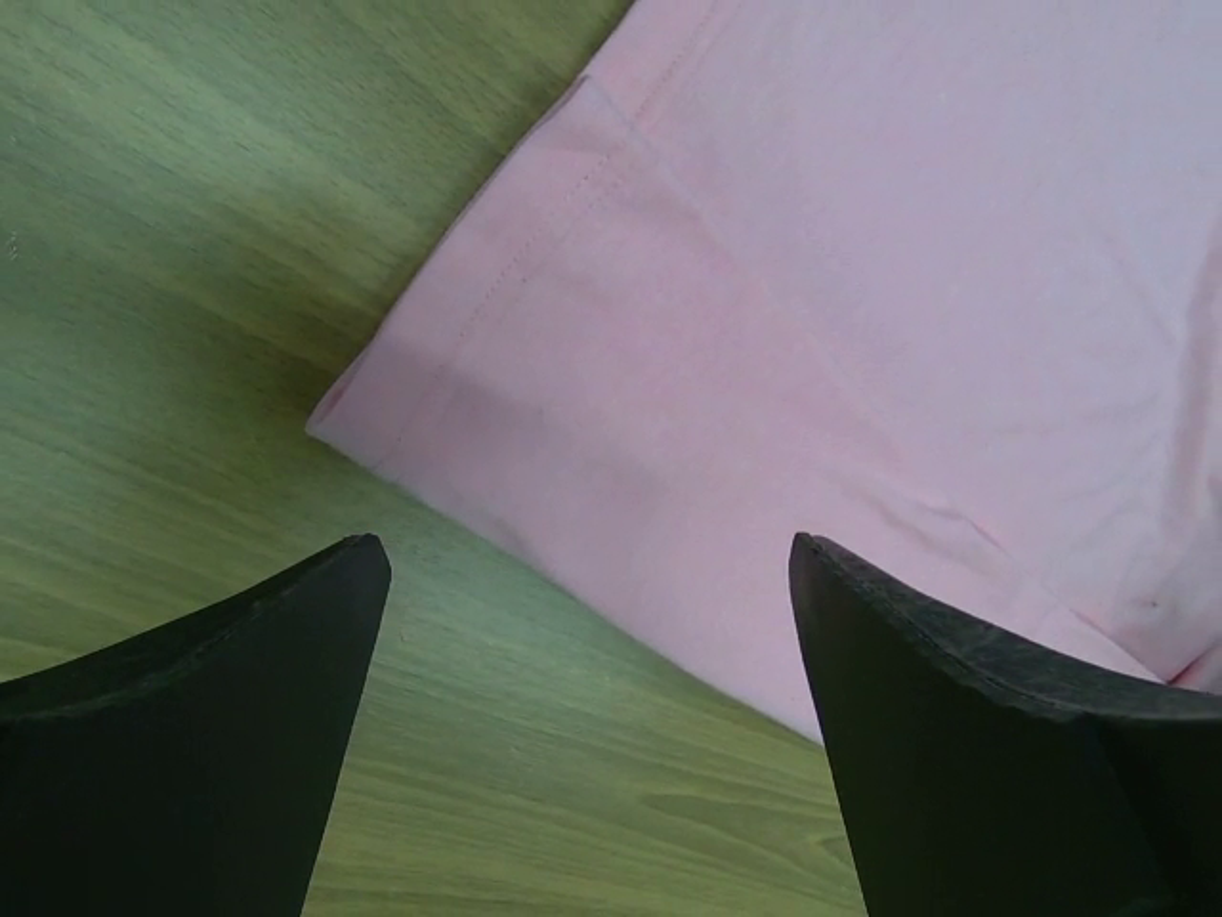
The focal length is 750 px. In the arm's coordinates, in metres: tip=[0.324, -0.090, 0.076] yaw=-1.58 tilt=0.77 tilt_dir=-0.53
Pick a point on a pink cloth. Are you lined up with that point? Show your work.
Pink cloth: pixel (860, 276)
Spot straight below the gripper: (496, 480)
Offset right in the image ≈ 0.121 m
Offset up in the image ≈ 0.054 m
Image right, in the arm's axes = (cos(yaw), sin(yaw)) = (cos(-1.58), sin(-1.58)) = (-0.009, -1.000)
Image up, in the arm's axes = (-sin(yaw), cos(yaw)) = (1.000, -0.009)
Move = offset right × image right + offset up × image up = 0.121 × (-0.009, -1.000) + 0.054 × (1.000, -0.009) = (0.053, -0.121) m
New position = tip + move = (0.324, -0.090) + (0.053, -0.121) = (0.377, -0.211) m
Length of the move = √(0.053² + (-0.121)²) = 0.132 m
Lined up (within 0.02 m)? 0.132 ≥ 0.02, so no
